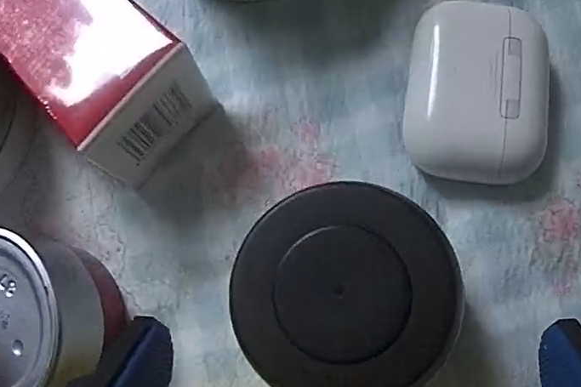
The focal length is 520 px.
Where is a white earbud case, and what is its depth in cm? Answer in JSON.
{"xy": [475, 92], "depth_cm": 14.5}
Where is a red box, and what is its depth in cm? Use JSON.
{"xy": [80, 39], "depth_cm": 13.2}
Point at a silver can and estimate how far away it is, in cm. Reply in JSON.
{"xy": [16, 320], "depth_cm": 11.6}
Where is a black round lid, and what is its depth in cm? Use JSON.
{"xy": [345, 296], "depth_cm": 10.8}
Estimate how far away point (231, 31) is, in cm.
17.2
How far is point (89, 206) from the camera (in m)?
0.160
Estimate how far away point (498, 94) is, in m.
0.144
